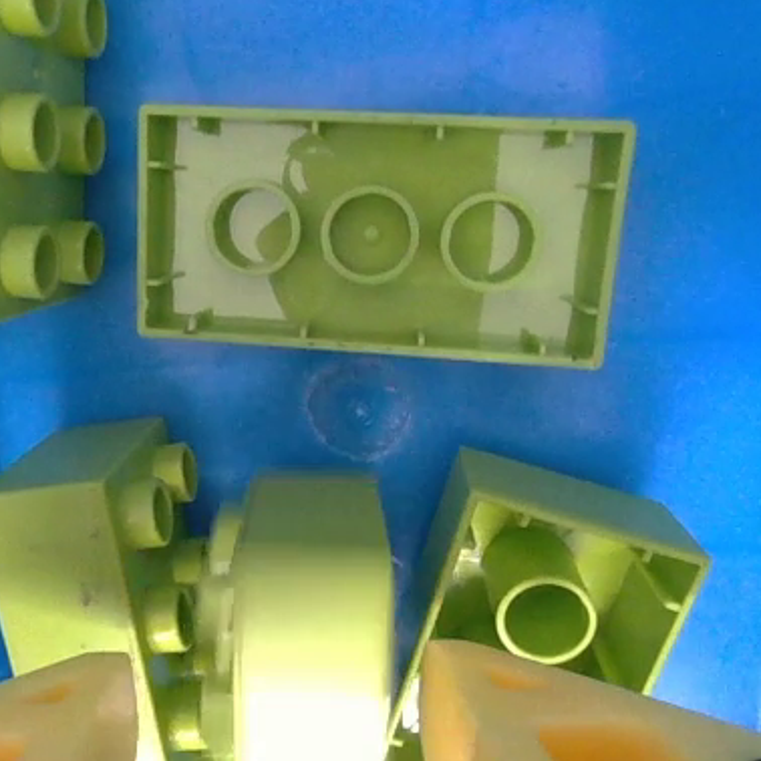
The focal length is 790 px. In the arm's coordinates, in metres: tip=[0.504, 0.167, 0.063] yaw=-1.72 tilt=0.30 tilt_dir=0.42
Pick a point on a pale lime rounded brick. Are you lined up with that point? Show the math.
Pale lime rounded brick: pixel (307, 651)
Where the gripper would land: (280, 675)
Offset right in the image ≈ 0.004 m
Offset up in the image ≈ 0.003 m
Image right, in the arm's axes = (cos(yaw), sin(yaw)) = (cos(-1.72), sin(-1.72)) = (-0.149, -0.989)
Image up, in the arm's axes = (-sin(yaw), cos(yaw)) = (0.989, -0.149)
Move = offset right × image right + offset up × image up = 0.004 × (-0.149, -0.989) + 0.003 × (0.989, -0.149) = (0.002, -0.004) m
Target = tip + move = (0.504, 0.167) + (0.002, -0.004) = (0.506, 0.163) m
Distance to move = √(0.002² + (-0.004)²) = 0.004 m
Lined up (within 0.02 m)? 0.004 < 0.02, so yes
